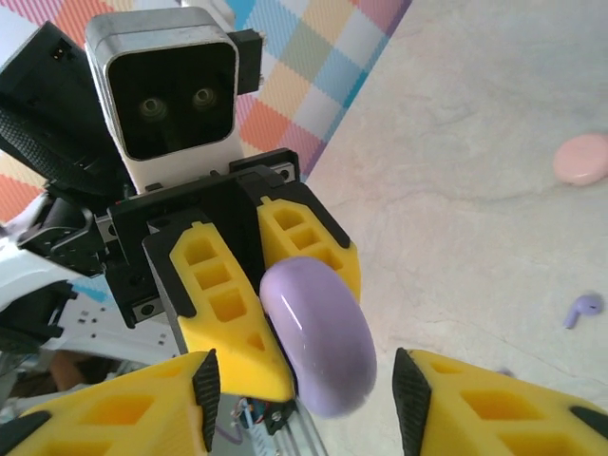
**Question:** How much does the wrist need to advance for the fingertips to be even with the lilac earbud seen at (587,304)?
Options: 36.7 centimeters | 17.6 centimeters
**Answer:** 17.6 centimeters

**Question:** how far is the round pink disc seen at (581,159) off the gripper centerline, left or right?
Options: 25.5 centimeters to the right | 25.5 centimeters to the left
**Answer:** 25.5 centimeters to the right

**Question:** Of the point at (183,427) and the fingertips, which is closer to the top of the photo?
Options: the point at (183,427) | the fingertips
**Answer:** the fingertips

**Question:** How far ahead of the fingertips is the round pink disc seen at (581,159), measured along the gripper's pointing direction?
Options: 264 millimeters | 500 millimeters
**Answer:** 264 millimeters

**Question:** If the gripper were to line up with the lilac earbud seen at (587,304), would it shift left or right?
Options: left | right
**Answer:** right

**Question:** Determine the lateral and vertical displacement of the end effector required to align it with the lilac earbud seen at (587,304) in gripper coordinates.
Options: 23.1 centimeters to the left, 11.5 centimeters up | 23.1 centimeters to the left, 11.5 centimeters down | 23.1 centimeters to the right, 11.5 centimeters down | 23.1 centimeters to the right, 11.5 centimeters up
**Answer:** 23.1 centimeters to the right, 11.5 centimeters down

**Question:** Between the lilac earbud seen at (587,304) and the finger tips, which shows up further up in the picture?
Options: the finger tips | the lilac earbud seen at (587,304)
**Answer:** the lilac earbud seen at (587,304)

